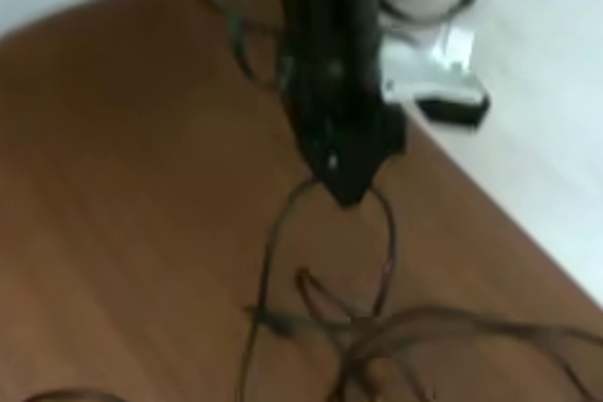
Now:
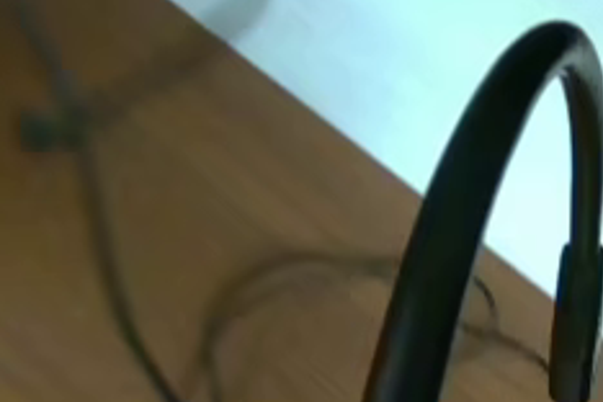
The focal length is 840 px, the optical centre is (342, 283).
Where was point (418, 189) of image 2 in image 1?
[570, 271]
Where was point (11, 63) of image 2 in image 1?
[214, 104]
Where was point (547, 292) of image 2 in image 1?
out of view
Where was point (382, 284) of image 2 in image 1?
[512, 341]
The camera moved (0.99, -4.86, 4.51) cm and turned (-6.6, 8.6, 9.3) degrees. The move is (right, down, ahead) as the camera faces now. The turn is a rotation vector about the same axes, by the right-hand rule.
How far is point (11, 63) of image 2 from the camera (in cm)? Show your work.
Same point in image 1: (214, 104)
Lens distortion: small
Corrected for the turn = (214, 104) rotated by (6.6, -8.6, -9.3) degrees = (37, 27)
Parallax in y = 27 − 63 = -36 px
Pixels from centre = 27 − 283 = -256 px
Depth = (focal length × move down − pixels from centre × move ahead) ÷ parallax = (840 × (-4.86) − (-256) × 4.51) ÷ (-36) = (-4082.4 − (-1154.56)) ÷ (-36) = -2927.84 ÷ (-36) = 81.3 cm
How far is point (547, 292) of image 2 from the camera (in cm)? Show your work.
Same point in image 1: out of view, so can't triangulate
Estimated depth ≈ 80.0 cm
